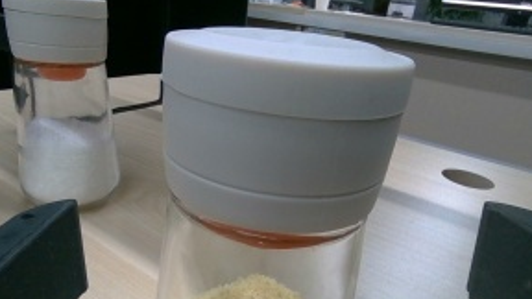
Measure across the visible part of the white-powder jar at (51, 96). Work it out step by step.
True span: about 5.7 cm
Edges: (15, 99), (107, 92)
Span in the image = sqrt((107 - 15)^2 + (99 - 92)^2) = 92 px
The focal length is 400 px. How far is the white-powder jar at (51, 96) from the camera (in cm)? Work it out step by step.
Depth = focal length * true span / span in the image = 400 * 5.7 / 92 = 24.8 cm
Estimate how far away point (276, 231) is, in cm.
8.8
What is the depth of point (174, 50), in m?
0.084
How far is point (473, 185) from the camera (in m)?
0.395
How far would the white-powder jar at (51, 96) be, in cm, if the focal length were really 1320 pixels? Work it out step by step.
Depth = focal length * true span / span in the image = 1320 * 5.7 / 92 = 81.8 cm
